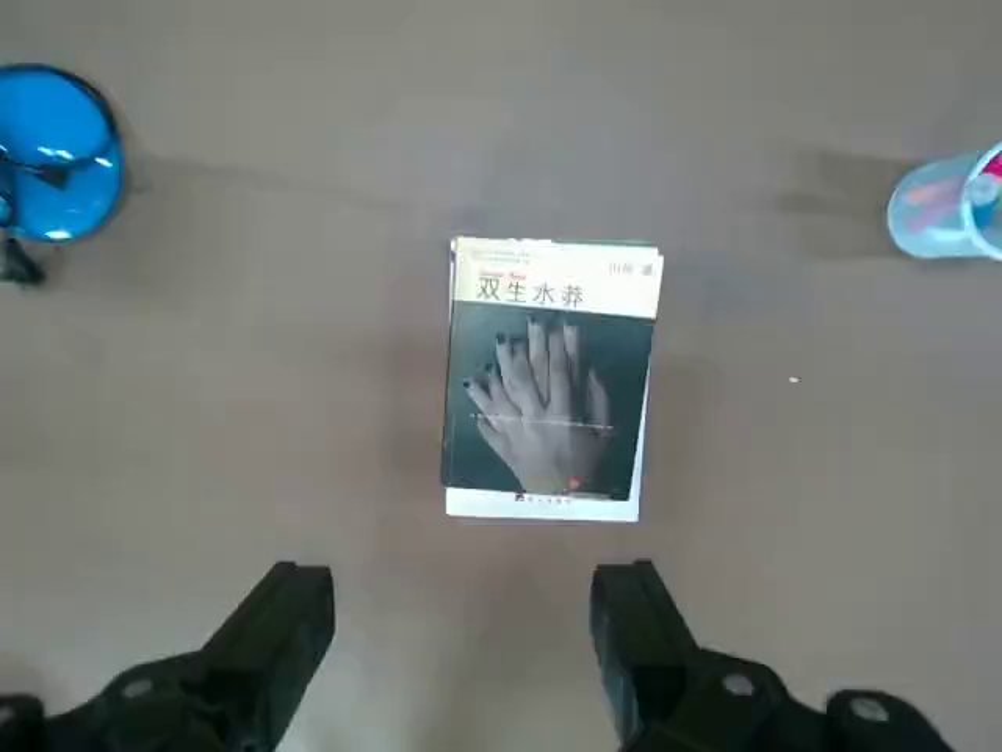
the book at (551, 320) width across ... 166 millimetres
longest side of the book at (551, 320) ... 236 millimetres
